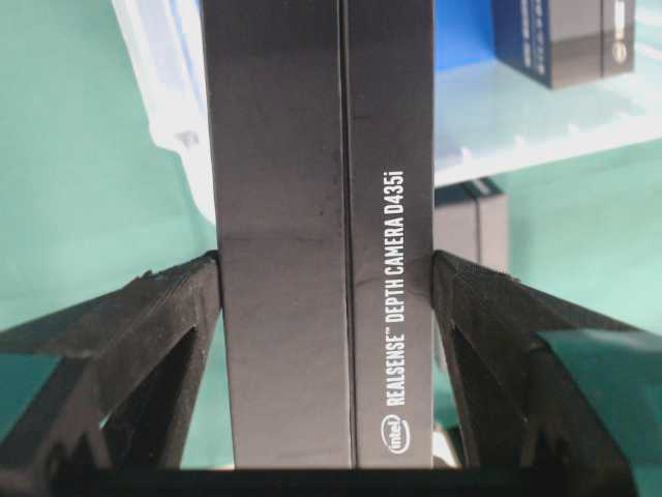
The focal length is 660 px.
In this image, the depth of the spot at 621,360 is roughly 9.7 cm.
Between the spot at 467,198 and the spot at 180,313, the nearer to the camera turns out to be the spot at 180,313.
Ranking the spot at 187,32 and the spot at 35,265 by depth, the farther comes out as the spot at 35,265.
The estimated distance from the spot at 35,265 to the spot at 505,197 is 35.6 cm.
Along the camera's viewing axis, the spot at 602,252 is 58.9 cm out.
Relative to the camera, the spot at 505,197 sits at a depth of 45.0 cm.
